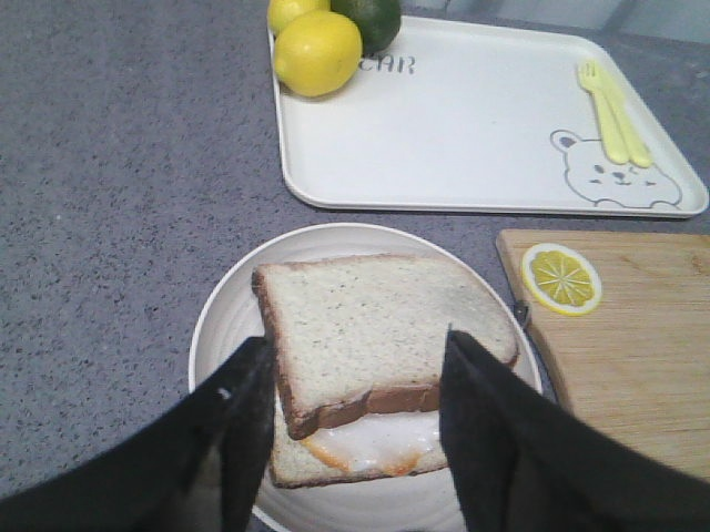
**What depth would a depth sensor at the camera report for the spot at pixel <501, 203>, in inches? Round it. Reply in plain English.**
I'd say 17 inches.

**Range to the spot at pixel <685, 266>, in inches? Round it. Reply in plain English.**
17 inches from the camera.

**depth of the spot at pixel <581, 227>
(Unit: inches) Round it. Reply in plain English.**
18 inches, roughly.

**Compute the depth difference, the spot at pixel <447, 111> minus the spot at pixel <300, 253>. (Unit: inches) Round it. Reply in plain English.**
Roughly 6 inches farther from the camera.

